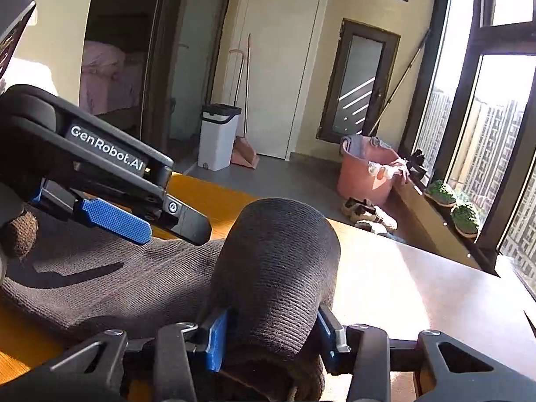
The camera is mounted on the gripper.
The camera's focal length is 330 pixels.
distance camera the white bin -> about 194 centimeters
Checking: how far is the pink tub from my camera right now? -> about 185 centimeters
Compute the norm of the vector from the white bin at column 219, row 119 to the pink tub at column 371, row 168. -> about 97 centimeters
